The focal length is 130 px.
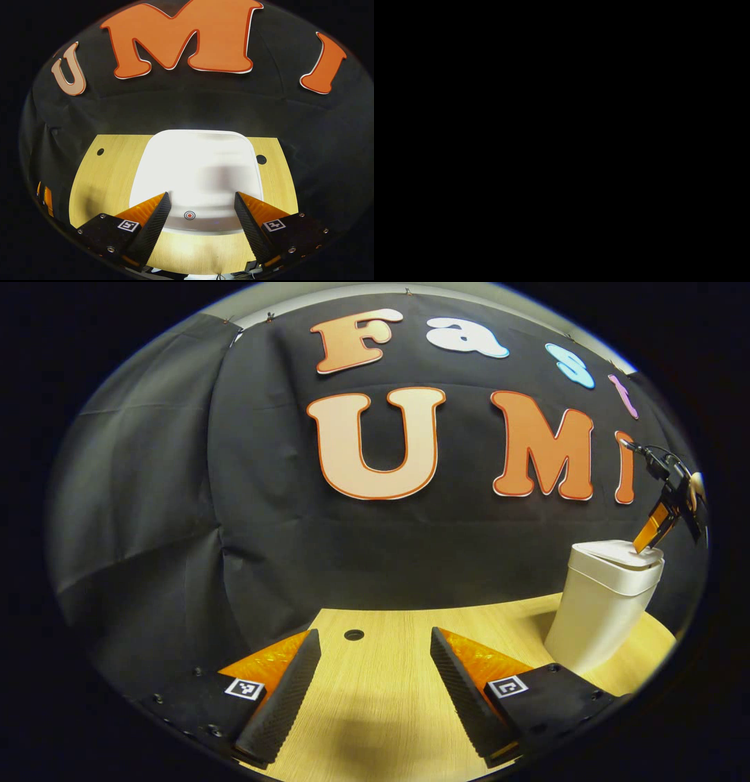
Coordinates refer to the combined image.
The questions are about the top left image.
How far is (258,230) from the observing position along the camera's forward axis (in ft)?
0.175

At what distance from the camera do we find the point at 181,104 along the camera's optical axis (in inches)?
14.17

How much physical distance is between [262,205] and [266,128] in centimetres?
42.4

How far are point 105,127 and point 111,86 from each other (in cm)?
33.0

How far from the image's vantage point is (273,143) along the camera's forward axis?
0.464 m

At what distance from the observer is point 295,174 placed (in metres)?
0.490

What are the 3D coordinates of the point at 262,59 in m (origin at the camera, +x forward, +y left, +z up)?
(0.178, -0.155, 0.202)

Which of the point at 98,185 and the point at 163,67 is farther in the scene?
the point at 98,185

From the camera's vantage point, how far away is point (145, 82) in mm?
283

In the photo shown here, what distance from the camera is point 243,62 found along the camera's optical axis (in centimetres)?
19.5

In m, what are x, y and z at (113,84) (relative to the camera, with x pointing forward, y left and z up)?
(0.285, 0.222, 0.183)

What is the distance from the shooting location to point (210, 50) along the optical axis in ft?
0.600

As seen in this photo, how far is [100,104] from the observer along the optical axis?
367 mm

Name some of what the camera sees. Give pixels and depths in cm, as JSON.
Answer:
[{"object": "tabletop", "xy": [106, 171], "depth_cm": 48.0}]

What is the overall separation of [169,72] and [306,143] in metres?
0.610

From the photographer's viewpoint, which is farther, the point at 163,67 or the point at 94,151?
the point at 94,151

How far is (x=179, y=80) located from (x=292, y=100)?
33.6 centimetres

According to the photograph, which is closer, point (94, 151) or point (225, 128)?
point (225, 128)
